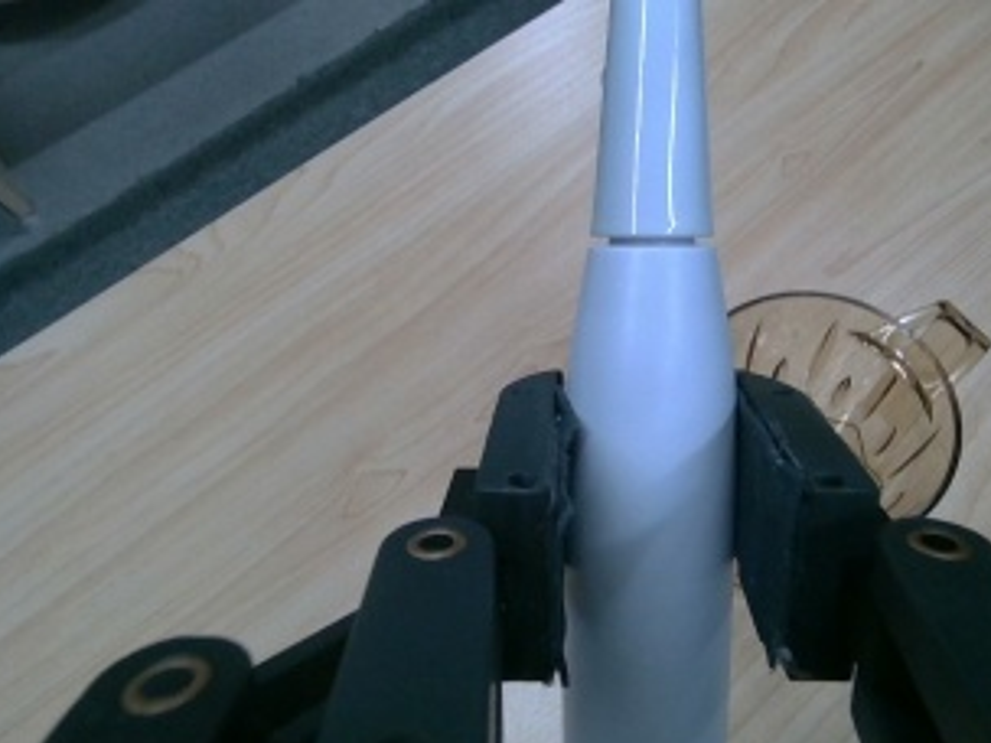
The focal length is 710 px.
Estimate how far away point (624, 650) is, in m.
0.095
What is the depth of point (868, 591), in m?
0.074
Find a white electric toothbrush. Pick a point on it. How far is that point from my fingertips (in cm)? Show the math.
Where the fingertips would meet: at (634, 438), depth ≈ 11.4 cm
White electric toothbrush: at (653, 389), depth ≈ 9.0 cm
Ahead = object depth − fingertip depth = 9.0 − 11.4 = -2.4 cm
Right of the fingertips ≈ 0.0 cm
Down from the fingertips ≈ -0.8 cm
Total distance = √(ahead² + right² + down²) = √((-2.4)² + 0.0² + (-0.8)²) = 2.5 cm
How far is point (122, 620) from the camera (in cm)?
28.9
